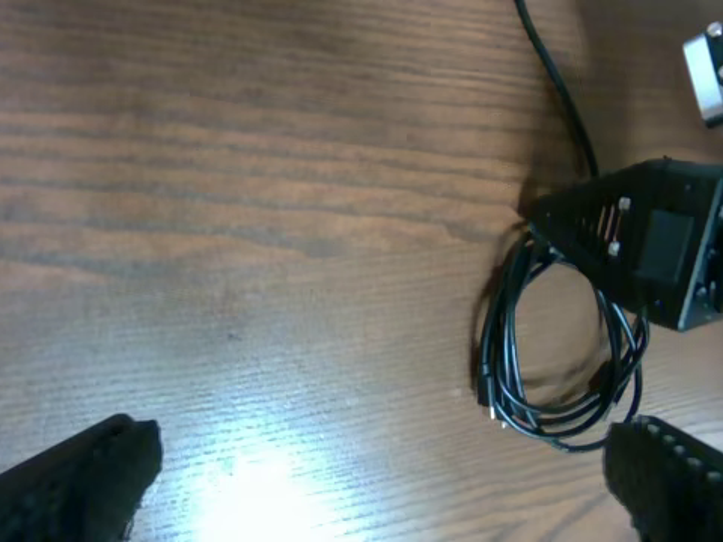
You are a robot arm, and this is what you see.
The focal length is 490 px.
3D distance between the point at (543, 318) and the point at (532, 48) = 6 inches
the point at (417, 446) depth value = 11 inches
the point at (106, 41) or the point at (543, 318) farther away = the point at (543, 318)
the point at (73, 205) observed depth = 8 inches
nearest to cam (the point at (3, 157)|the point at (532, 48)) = the point at (3, 157)
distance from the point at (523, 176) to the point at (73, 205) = 9 inches
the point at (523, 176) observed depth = 11 inches
